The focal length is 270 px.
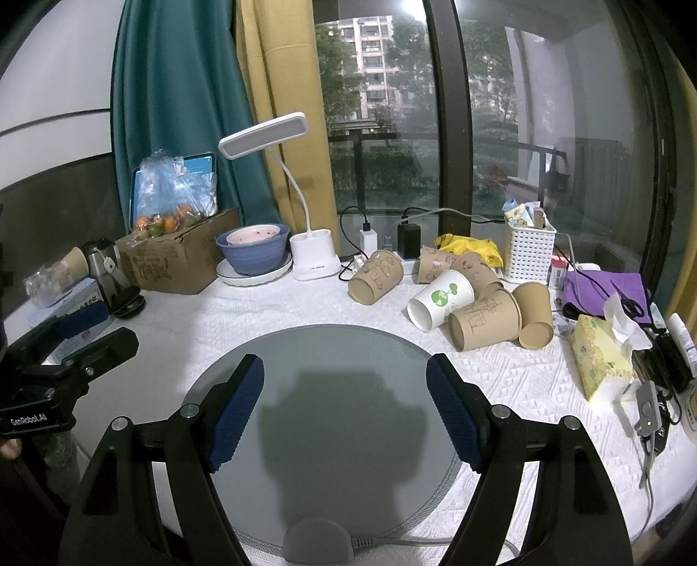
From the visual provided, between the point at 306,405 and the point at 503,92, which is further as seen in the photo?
the point at 503,92

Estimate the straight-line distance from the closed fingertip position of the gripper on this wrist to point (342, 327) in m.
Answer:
0.27

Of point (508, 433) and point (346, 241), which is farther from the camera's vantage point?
point (346, 241)

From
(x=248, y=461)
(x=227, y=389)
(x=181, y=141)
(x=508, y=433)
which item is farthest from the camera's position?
(x=181, y=141)

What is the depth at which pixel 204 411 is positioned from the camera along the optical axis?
0.07 metres

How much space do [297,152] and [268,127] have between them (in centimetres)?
14.8

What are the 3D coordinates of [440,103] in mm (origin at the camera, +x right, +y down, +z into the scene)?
(221, -420, 490)

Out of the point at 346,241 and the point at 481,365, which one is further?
the point at 346,241

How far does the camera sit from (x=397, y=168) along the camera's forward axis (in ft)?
2.03

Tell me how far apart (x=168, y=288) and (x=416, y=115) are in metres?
0.71

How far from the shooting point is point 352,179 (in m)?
0.65

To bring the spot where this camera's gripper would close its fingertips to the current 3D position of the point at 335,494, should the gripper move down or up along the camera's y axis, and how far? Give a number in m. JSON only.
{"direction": "down", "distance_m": 0.136}

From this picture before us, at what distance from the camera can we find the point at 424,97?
51.7 cm

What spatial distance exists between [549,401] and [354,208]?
23.98 inches

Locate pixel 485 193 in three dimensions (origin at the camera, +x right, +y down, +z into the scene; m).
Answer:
(0.354, -0.229, 0.583)

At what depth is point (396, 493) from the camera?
6.61 inches

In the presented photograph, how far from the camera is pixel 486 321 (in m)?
0.29

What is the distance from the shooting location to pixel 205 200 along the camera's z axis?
55.4 centimetres

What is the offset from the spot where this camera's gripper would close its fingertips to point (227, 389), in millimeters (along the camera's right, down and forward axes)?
(-43, 1, -45)

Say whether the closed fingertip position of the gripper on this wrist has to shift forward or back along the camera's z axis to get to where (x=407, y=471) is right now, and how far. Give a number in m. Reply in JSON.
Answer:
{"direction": "forward", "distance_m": 0.057}

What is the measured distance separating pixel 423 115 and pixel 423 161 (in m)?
0.12

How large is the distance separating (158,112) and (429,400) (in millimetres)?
896

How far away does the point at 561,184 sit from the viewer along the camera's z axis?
1.721ft

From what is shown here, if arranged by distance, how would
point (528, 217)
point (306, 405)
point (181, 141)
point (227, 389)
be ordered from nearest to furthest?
point (227, 389) < point (306, 405) < point (528, 217) < point (181, 141)

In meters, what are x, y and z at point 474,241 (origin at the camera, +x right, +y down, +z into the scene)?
(0.261, -0.087, 0.492)

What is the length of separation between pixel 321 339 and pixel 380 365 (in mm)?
96

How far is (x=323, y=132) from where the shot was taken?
47.6 cm
